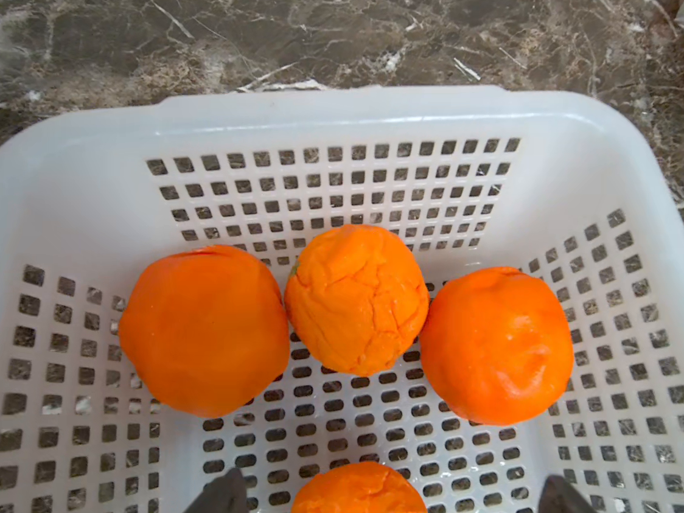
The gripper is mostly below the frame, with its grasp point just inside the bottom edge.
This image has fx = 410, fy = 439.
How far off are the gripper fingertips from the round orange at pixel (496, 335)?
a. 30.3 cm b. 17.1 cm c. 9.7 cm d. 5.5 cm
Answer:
c
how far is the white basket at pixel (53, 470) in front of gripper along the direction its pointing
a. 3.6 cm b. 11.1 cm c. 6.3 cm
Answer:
a
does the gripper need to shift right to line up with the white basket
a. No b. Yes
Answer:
a
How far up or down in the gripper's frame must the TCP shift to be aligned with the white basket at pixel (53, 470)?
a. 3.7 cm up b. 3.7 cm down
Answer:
b
